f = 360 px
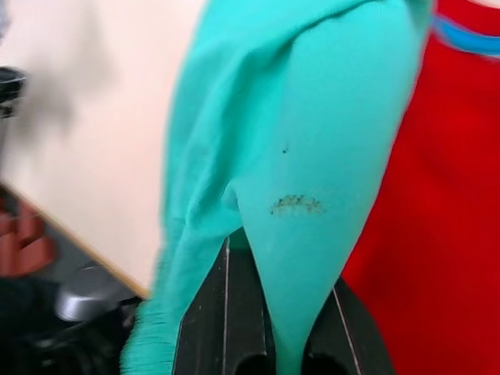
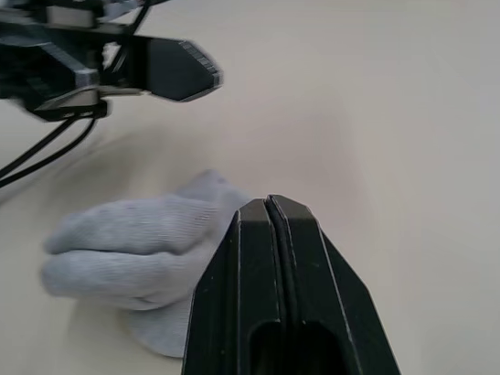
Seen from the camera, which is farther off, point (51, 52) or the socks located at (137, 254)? point (51, 52)
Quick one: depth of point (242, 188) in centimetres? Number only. 24.3
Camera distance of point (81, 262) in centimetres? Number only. 12.7
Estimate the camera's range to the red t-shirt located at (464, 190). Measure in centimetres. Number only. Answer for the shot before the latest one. 18.0
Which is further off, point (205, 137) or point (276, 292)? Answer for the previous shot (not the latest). point (205, 137)
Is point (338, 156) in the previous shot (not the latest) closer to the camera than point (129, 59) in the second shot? Yep
